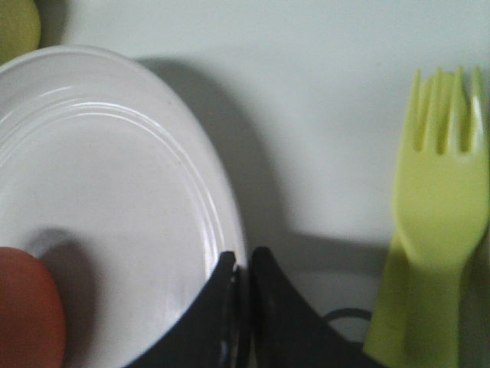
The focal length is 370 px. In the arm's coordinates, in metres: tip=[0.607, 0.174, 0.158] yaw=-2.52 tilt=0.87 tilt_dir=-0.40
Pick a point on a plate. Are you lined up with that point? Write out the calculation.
Plate: pixel (116, 195)
Spot straight below the gripper: (264, 279)
Gap right in the picture ≈ -0.065 m
Gap up in the picture ≈ 0.039 m
Picture right, in the arm's axes = (cos(yaw), sin(yaw)) = (cos(-2.52), sin(-2.52)) = (-0.813, -0.582)
Picture up, in the arm's axes = (-sin(yaw), cos(yaw)) = (0.582, -0.813)
Move = gap right × picture right + gap up × picture up = -0.065 × (-0.813, -0.582) + 0.039 × (0.582, -0.813) = (0.076, 0.006) m
Goal = tip + move = (0.607, 0.174) + (0.076, 0.006) = (0.683, 0.180) m
Distance to move = √(0.076² + 0.006²) = 0.076 m
Lined up (within 0.02 m)? 0.076 ≥ 0.02, so no
